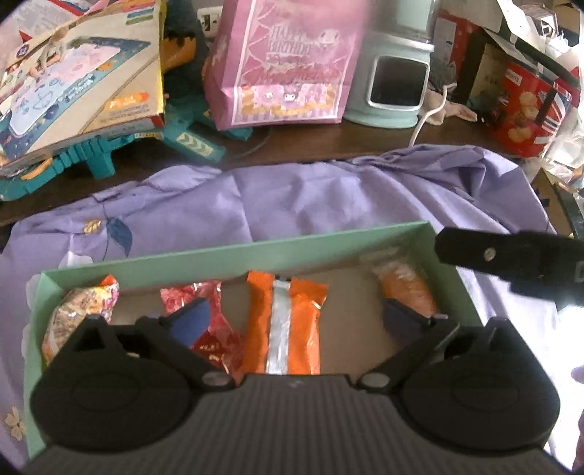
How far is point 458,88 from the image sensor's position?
0.559 metres

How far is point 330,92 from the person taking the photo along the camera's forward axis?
37.6cm

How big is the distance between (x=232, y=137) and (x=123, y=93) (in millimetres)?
172

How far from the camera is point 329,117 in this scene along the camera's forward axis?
0.408m

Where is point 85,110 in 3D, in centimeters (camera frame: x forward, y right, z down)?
(23.9, -26.6, -15.5)

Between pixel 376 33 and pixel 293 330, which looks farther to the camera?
pixel 376 33

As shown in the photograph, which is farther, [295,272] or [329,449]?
[295,272]

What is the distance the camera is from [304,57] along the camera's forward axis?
0.298 metres

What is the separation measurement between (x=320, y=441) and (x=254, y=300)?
0.175 m

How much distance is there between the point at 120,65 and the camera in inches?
9.74

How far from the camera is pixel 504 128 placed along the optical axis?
0.470 meters

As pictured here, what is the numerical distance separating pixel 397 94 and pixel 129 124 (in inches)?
16.28

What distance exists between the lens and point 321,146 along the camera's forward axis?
0.390 meters

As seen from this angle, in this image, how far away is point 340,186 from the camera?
33.3 centimetres

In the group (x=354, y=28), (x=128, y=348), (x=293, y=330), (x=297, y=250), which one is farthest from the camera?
(x=354, y=28)

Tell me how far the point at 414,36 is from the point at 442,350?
1.462ft

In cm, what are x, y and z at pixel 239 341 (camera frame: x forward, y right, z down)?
(19.7, -4.3, 8.4)

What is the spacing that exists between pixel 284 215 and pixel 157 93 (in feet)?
0.724

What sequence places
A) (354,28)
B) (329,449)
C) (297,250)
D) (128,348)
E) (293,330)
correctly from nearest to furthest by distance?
(329,449) < (128,348) < (293,330) < (297,250) < (354,28)

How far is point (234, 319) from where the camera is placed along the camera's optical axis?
21.8cm

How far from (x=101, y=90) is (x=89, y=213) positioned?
160mm

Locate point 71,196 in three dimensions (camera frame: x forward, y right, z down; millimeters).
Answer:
(294, -326, -54)

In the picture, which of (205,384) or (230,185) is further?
(230,185)
